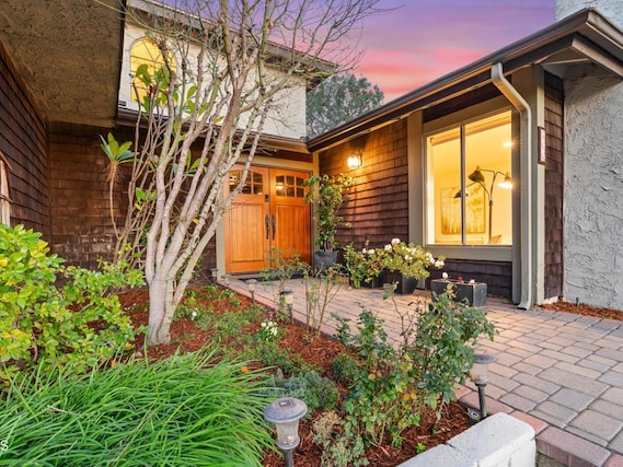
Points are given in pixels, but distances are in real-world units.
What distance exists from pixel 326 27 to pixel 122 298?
3579mm

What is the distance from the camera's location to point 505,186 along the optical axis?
4.68 meters

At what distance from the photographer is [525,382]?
189cm

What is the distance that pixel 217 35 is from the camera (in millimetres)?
2704

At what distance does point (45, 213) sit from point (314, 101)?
10.9 m

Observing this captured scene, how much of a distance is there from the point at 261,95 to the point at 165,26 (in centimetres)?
117

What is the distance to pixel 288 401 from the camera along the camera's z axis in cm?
113

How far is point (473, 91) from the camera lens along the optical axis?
404 cm

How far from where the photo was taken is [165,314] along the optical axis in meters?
2.27

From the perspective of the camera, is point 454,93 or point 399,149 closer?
point 454,93

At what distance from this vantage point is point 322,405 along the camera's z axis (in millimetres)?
1538

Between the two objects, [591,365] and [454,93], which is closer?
[591,365]

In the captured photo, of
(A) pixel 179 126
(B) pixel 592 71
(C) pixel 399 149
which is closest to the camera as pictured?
(A) pixel 179 126

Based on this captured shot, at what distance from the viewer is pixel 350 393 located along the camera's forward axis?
1.51 metres

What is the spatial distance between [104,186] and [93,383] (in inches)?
171

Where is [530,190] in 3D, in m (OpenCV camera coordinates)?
(2.32, -0.45, 3.47)

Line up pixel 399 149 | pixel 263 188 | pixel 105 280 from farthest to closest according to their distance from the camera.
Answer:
1. pixel 263 188
2. pixel 399 149
3. pixel 105 280

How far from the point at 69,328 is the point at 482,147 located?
15.7 feet

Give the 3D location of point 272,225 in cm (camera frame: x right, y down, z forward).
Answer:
(-74, -14, 615)

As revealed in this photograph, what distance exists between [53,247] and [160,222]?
3.30 metres

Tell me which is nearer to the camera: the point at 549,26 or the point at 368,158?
the point at 549,26

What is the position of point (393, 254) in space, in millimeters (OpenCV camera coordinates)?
(1146, 290, 4584)

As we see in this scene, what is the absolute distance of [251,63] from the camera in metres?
2.28
